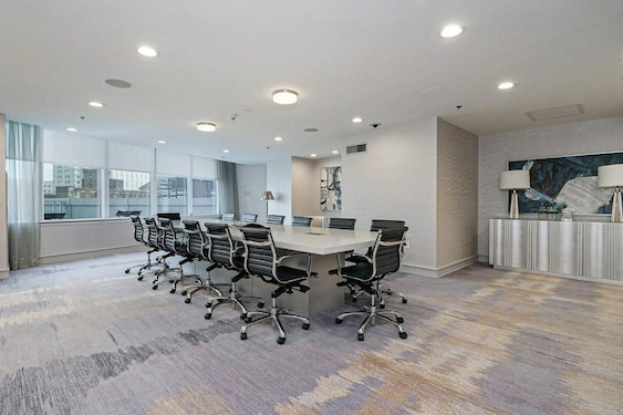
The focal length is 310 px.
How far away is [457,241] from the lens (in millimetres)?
5656

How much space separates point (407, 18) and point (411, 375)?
2.62 meters

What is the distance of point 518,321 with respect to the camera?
10.6 feet

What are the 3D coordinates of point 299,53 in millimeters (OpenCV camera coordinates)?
(-114, -1430, 2857)

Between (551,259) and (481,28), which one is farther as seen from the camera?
(551,259)

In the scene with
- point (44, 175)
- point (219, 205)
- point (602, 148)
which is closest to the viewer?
point (602, 148)

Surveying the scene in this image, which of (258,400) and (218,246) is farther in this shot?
(218,246)

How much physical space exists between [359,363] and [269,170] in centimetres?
807

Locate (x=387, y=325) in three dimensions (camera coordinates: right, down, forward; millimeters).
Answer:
(767, 1191, 3117)

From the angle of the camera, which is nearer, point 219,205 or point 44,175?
point 44,175

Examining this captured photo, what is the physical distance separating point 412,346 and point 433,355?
0.64 ft

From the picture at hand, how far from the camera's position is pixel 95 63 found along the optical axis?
3.07 meters

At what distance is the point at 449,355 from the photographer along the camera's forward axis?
8.26 feet

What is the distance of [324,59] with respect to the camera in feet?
9.75

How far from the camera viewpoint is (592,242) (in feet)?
15.9

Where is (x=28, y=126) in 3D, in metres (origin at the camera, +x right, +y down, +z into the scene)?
(-5.33, -1.52, 5.76)

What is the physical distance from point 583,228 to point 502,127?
6.90 ft

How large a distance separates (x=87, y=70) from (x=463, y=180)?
5907 mm

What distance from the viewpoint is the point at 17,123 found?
221 inches

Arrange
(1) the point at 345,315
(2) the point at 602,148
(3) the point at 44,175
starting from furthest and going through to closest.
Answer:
1. (3) the point at 44,175
2. (2) the point at 602,148
3. (1) the point at 345,315

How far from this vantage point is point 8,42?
2660mm

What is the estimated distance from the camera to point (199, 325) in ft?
10.2

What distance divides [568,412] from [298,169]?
8.17 metres
